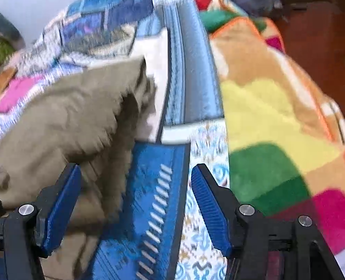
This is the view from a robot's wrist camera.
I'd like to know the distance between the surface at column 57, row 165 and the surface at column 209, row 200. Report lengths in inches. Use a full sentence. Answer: distance from the surface at column 57, row 165 to the surface at column 209, row 200 is roughly 5.8 inches
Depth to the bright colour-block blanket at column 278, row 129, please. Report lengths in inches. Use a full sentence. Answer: The bright colour-block blanket at column 278, row 129 has a depth from the camera of 9.6 inches.
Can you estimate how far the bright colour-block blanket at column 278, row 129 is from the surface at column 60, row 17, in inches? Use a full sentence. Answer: The 3D distance between the surface at column 60, row 17 and the bright colour-block blanket at column 278, row 129 comes to 35.1 inches.
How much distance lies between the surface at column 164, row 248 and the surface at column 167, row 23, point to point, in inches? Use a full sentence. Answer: The straight-line distance between the surface at column 164, row 248 and the surface at column 167, row 23 is 18.3 inches.
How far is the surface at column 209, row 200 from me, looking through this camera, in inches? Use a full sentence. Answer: The camera is separated from the surface at column 209, row 200 by 3.7 inches.
